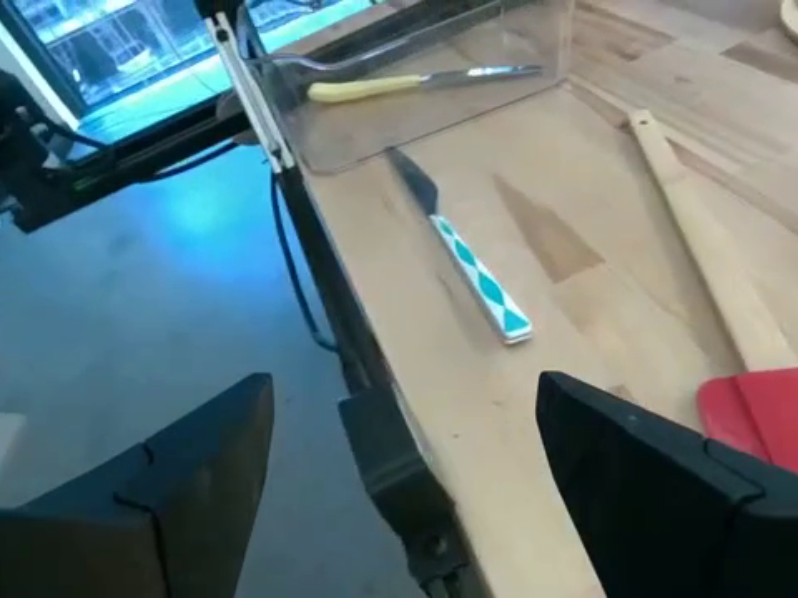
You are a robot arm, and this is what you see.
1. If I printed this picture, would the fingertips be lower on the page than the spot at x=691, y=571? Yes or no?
No.
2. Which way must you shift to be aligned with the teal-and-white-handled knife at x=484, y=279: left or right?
Right, that's it.
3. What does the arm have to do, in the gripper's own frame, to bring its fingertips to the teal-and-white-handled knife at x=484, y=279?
Move 0.058 metres right, 0.040 metres down and 0.192 metres forward.
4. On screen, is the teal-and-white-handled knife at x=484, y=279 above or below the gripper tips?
The teal-and-white-handled knife at x=484, y=279 appears above the gripper tips in the image.
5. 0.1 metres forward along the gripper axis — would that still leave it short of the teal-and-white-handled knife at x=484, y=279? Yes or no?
yes
